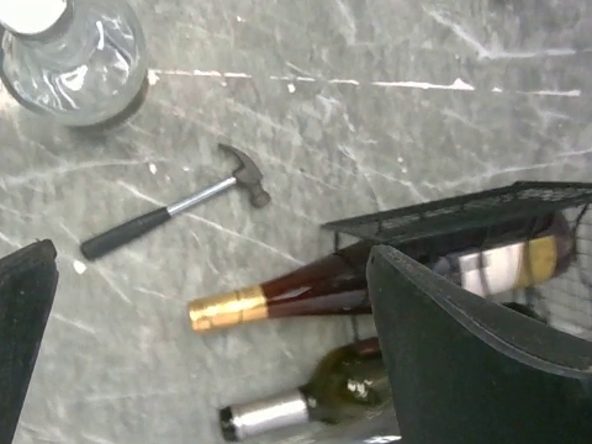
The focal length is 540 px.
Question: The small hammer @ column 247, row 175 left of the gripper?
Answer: No.

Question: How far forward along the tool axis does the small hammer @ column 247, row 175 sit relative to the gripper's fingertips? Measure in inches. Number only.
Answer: 9.0

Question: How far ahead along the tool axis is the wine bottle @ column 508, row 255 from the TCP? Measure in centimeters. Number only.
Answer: 15.5

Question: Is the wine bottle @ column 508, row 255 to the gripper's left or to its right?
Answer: right

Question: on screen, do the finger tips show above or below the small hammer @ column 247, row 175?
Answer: Below.

